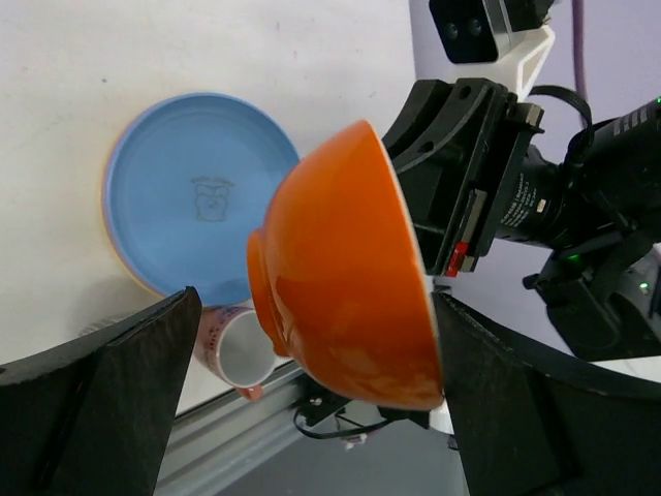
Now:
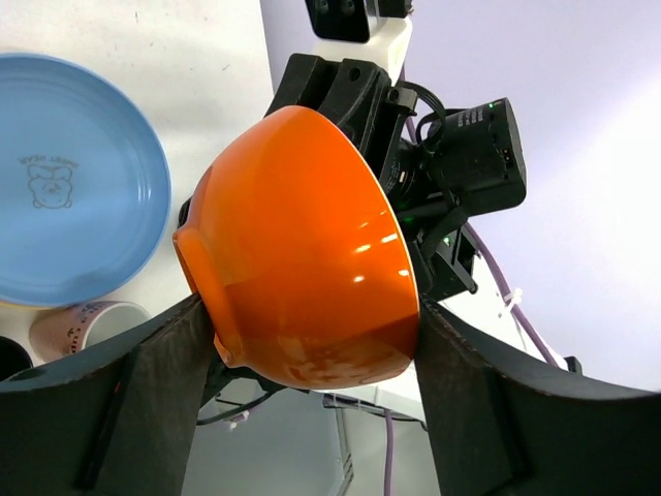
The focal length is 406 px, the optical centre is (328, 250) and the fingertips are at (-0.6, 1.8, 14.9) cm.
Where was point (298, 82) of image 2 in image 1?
[415, 106]
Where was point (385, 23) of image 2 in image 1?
[524, 38]
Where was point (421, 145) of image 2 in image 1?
[566, 161]
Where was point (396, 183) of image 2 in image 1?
[530, 212]
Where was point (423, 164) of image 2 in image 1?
[574, 183]
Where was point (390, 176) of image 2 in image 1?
[516, 202]
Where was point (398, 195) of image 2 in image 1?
[538, 228]
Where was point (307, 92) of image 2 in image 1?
[421, 115]
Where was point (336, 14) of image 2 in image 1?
[469, 38]
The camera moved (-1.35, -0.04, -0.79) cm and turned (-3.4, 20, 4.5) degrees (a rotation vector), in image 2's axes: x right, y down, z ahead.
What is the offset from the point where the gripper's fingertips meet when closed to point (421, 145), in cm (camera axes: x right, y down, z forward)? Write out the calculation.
In image 1: (566, 161)
Lens distortion: too large to triangulate
Depth ≈ 27.4 cm
Right of the camera = (x - centre x) * depth / focal length = (421 - 328) * 27.4 / 406 = 6.3 cm
Down from the camera = (y - centre y) * depth / focal length = (145 - 250) * 27.4 / 406 = -7.1 cm
From the fingertips = (right, down, depth) - fingertips = (6.3, -7.1, 27.4) - (-0.6, 1.8, 14.9) = (6.9, -8.9, 12.5) cm
Between the fingers? no
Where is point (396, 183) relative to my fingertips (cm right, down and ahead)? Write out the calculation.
In image 1: (530, 212)
Lens distortion: too large to triangulate
Depth ≈ 26.6 cm
Right of the camera = (x - centre x) * depth / focal length = (396 - 328) * 26.6 / 406 = 4.5 cm
Down from the camera = (y - centre y) * depth / focal length = (183 - 250) * 26.6 / 406 = -4.4 cm
From the fingertips = (right, down, depth) - fingertips = (4.5, -4.4, 26.6) - (-0.6, 1.8, 14.9) = (5.1, -6.2, 11.7) cm
Between the fingers? no
